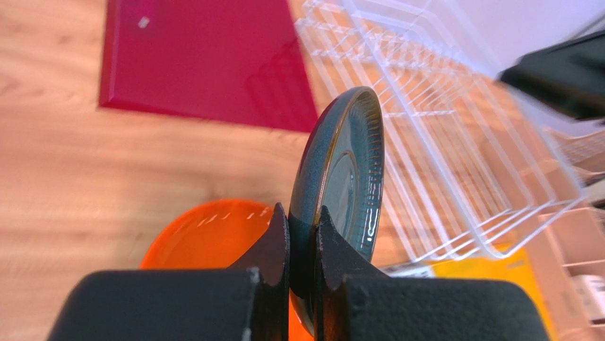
the depth at the dark teal-grey plate near (x=344, y=170), in centimetres? Number only. 18.5
Is distance camera to the orange plate near (x=206, y=234) smaller than 20 cm? Reply YES or NO. NO.
Judging from the image, how far is the dark teal-grey plate near (x=344, y=170) from the spot at pixel (x=438, y=91), in centimetres? Number only. 52.6
What's the distance from my viewpoint to the spot at pixel (x=121, y=137), in centimetres? Number only. 27.0
